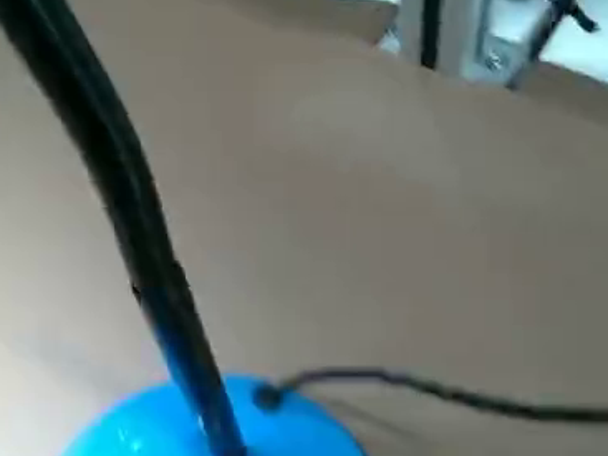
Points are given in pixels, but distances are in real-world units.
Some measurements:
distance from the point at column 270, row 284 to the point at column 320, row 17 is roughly 7.5 inches
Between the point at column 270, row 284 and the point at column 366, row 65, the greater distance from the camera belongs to the point at column 366, row 65.
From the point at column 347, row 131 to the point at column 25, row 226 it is 6.9 inches.
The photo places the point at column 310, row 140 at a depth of 13.7 inches.
